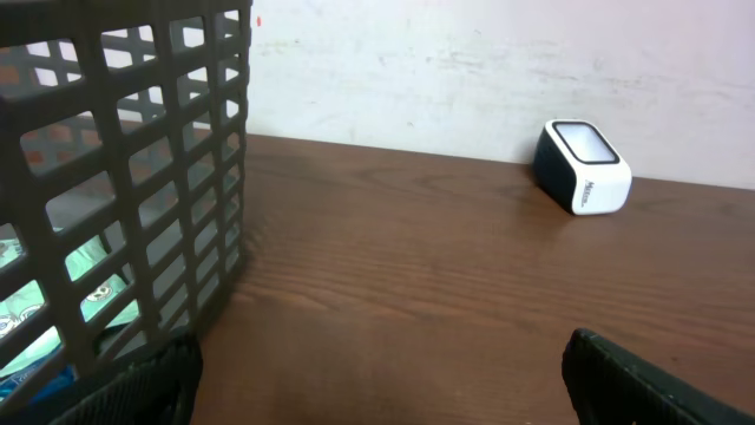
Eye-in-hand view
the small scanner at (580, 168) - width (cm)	14.0
